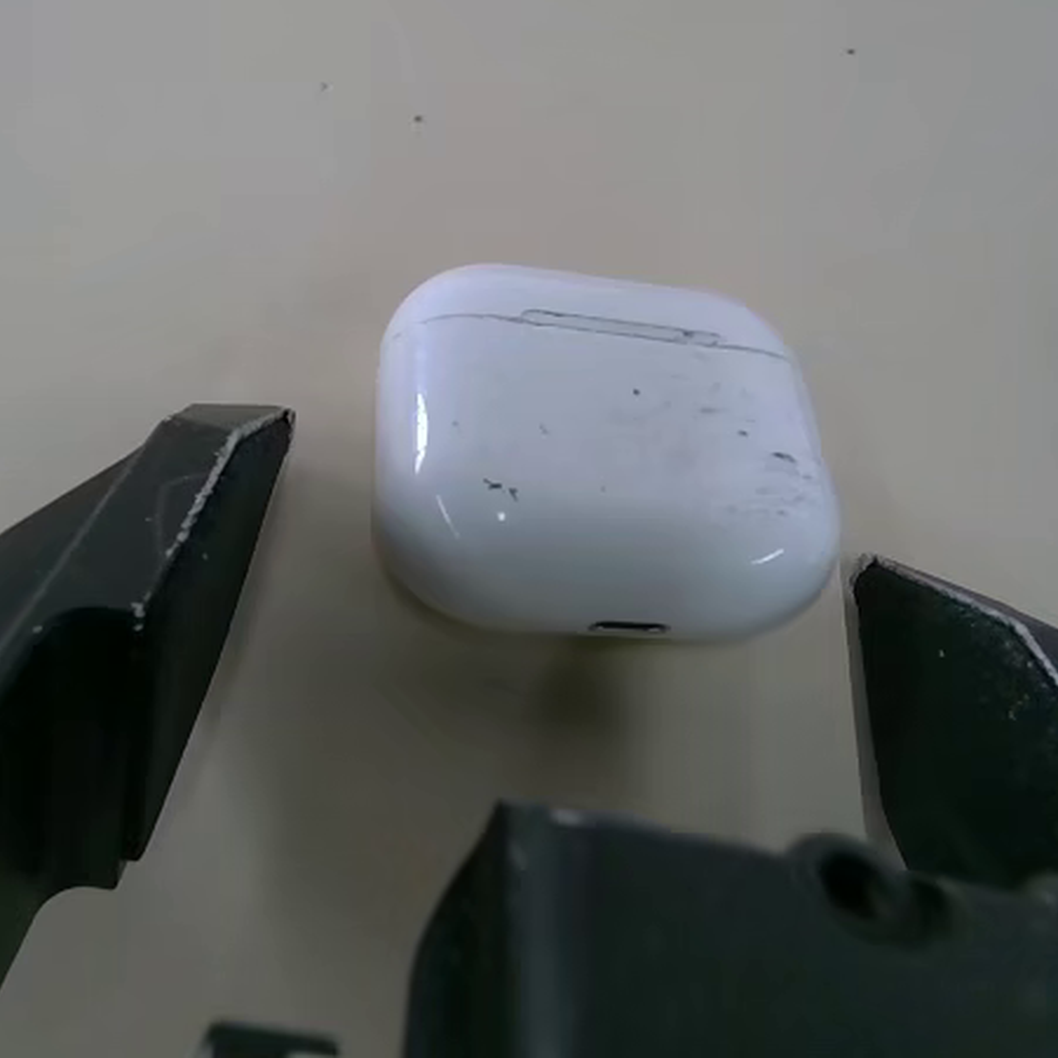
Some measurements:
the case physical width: 4.6 cm
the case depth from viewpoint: 9.0 cm
